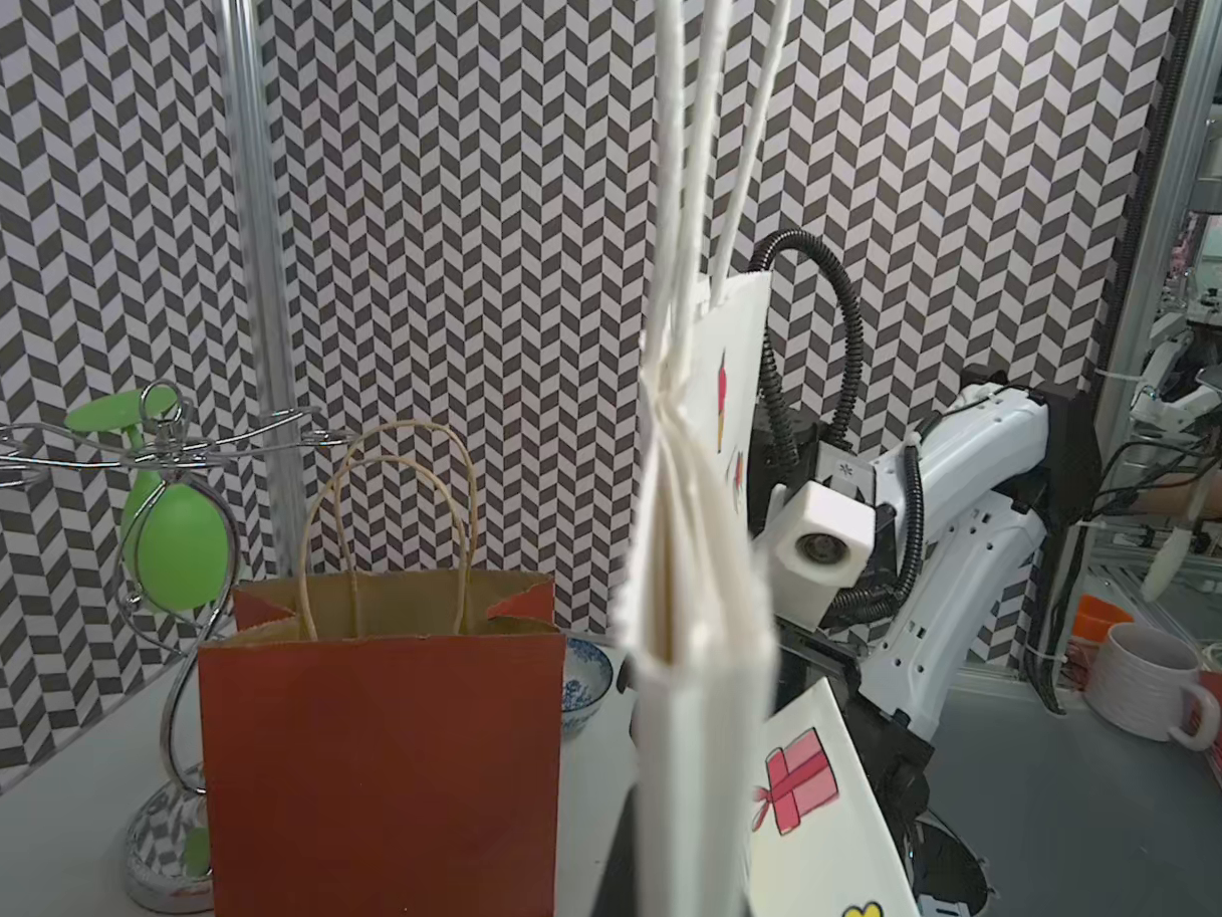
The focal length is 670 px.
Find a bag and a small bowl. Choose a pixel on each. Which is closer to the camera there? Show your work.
Bag: pixel (385, 685), depth ≈ 39.3 cm
Small bowl: pixel (585, 664), depth ≈ 73.5 cm
Depths: 39.3 < 73.5
Closer: bag
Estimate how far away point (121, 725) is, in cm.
66.1
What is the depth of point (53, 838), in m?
0.550
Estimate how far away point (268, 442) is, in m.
0.877
